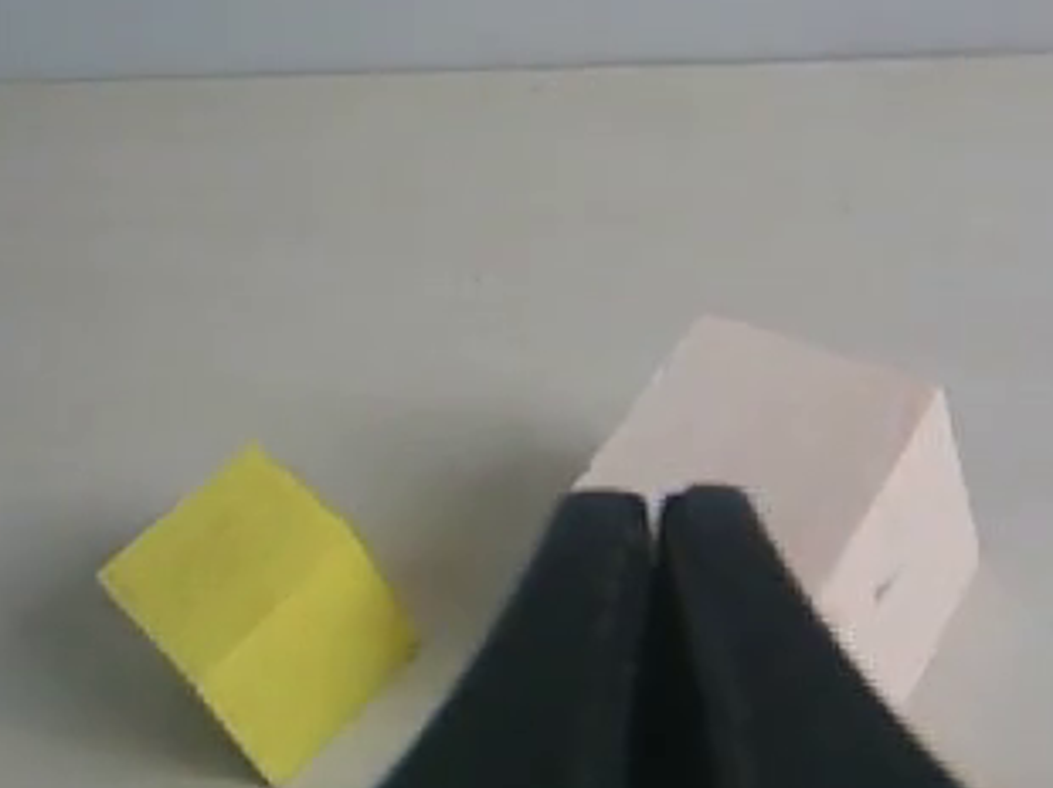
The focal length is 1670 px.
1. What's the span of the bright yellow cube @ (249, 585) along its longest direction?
8.2 cm
